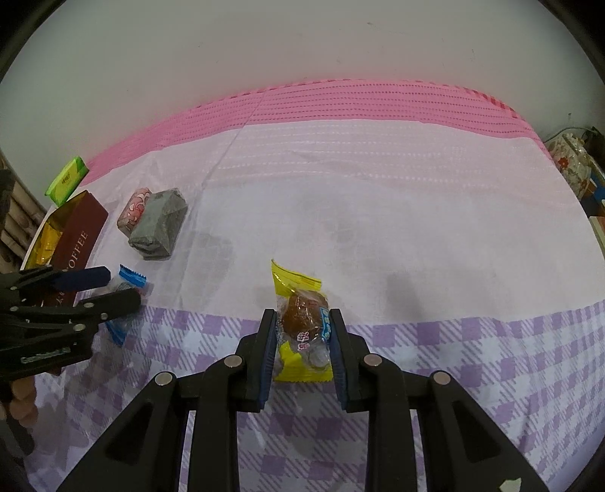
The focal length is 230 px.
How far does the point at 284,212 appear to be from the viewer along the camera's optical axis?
174 mm

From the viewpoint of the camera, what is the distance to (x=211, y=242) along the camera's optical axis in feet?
0.560

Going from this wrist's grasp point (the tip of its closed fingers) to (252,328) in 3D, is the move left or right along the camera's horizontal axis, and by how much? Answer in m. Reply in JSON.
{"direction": "left", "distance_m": 0.029}

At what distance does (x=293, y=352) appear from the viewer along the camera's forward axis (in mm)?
98

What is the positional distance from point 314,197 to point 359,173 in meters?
0.047

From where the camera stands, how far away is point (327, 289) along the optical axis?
0.137 meters

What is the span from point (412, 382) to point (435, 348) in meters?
0.051

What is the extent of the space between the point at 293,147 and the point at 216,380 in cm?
22.1

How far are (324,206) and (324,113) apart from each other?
0.562 feet

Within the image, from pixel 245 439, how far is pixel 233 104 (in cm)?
43.6

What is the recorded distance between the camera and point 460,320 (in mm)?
103

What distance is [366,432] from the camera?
91 mm

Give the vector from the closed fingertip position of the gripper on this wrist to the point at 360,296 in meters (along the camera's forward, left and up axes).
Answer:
(0.002, -0.033, 0.014)

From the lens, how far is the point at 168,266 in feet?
0.545

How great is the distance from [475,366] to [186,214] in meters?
0.244

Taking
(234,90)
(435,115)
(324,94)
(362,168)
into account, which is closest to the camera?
(362,168)

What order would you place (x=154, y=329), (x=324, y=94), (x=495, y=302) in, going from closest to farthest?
(x=495, y=302), (x=154, y=329), (x=324, y=94)

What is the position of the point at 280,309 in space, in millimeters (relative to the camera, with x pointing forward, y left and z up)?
(111, 10, -25)

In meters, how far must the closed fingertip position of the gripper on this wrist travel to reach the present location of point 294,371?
0.034

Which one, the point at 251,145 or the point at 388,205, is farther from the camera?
the point at 251,145

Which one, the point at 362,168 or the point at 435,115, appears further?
the point at 435,115

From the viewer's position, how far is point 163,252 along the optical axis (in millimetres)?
167

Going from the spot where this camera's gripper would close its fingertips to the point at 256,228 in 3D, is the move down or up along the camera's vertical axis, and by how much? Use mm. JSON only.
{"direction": "up", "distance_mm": 59}

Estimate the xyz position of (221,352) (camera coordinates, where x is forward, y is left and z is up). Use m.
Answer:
(0.125, 0.047, -0.056)

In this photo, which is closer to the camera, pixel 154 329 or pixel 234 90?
pixel 154 329

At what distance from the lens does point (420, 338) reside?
0.365ft

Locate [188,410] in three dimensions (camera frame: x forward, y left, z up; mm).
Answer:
(64, 40, -55)
